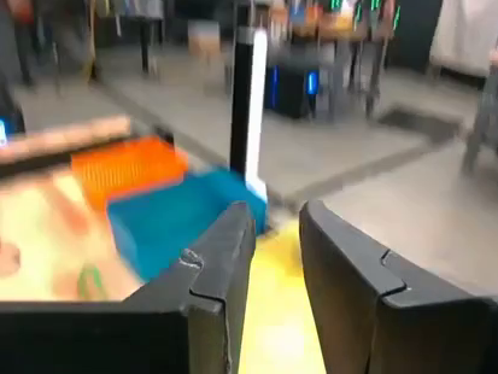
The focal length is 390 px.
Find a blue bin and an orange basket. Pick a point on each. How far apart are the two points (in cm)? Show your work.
Blue bin: pixel (162, 218), depth ≈ 54.4 cm
Orange basket: pixel (129, 168), depth ≈ 57.7 cm
Difference across the image ≈ 8.8 cm
Depth difference = 57.7 − 54.4 = 3.3 cm
Total distance = √(difference across the image² + depth difference²) = √(8.8² + 3.3²) = 9.4 cm
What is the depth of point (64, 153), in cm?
69.3
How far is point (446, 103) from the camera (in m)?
4.491
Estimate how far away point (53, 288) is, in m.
0.411
